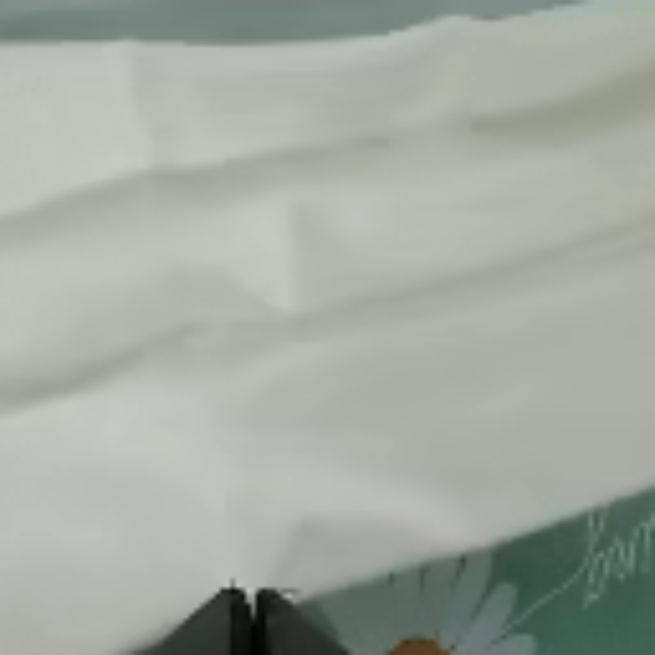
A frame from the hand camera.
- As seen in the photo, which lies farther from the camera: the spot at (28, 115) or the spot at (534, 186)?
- the spot at (534, 186)
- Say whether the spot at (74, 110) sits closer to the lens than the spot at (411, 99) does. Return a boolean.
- true
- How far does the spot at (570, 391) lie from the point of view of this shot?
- approx. 47.2 centimetres
